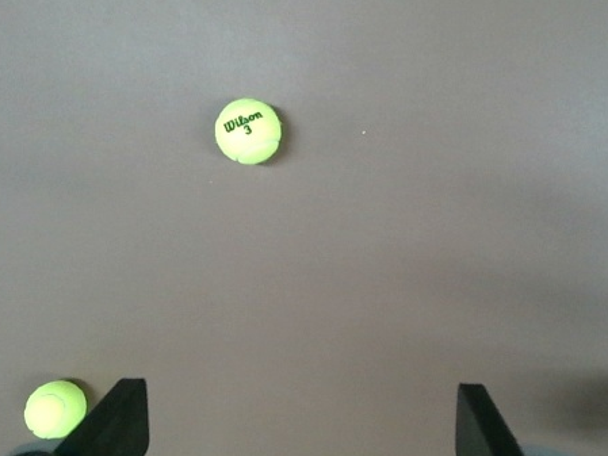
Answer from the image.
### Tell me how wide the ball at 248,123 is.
I'd say 6.7 cm.

